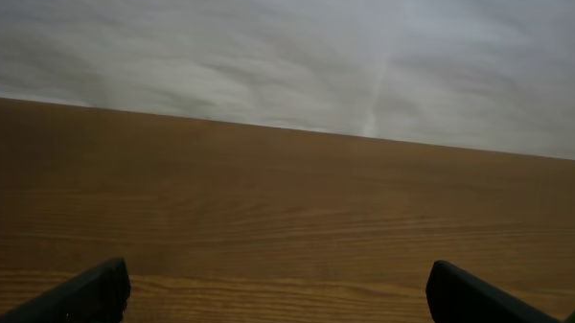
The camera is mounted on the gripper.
The depth at pixel (216,103) is 623 millimetres.
Pixel (169,275) appears at a camera distance of 292 millimetres.
The 3D distance between pixel (279,322) and pixel (216,103) comes to 457 millimetres.
The picture puts pixel (317,288) at a depth of 311 millimetres.
The distance between the lens and pixel (225,311) is 271 millimetres.
